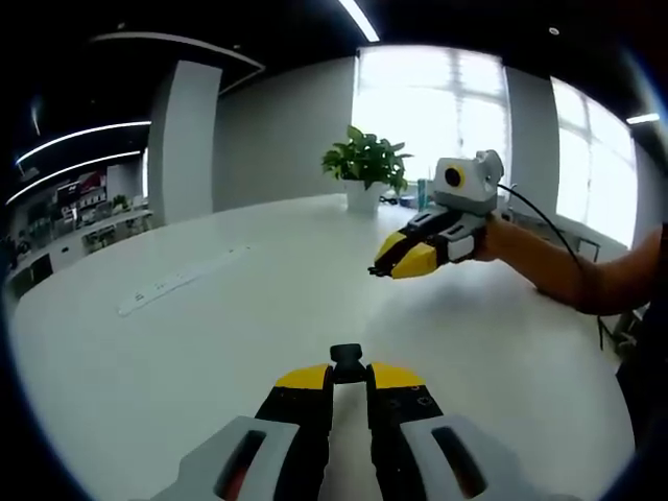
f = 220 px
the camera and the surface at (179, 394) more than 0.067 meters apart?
Yep
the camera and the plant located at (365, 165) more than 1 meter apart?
Nope
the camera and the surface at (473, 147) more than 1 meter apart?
Yep
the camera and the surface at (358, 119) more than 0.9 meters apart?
Yep
